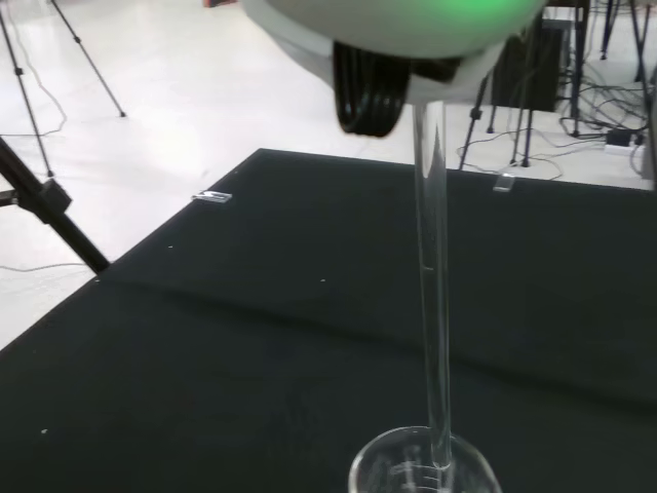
In this photo, of the spot at <357, 187> and the spot at <44, 54>, the more distant one is the spot at <44, 54>.
Weighing the spot at <164, 270> against the spot at <335, 190> for camera distance, the nearer is the spot at <164, 270>.
The spot at <164, 270> and the spot at <469, 438> are 35.1 centimetres apart.
Along the camera's viewing axis, the spot at <543, 69> is 273.5 centimetres out.
In the real scene, the spot at <44, 54> and the spot at <335, 190> are separated by 398.7 centimetres, point to point.
The spot at <469, 438> appears at a camera distance of 43.3 centimetres.
The spot at <357, 187> and the spot at <24, 393> sit about 42.5 centimetres from each other.
The z-distance from the camera to the spot at <24, 393> is 50.1 centimetres.
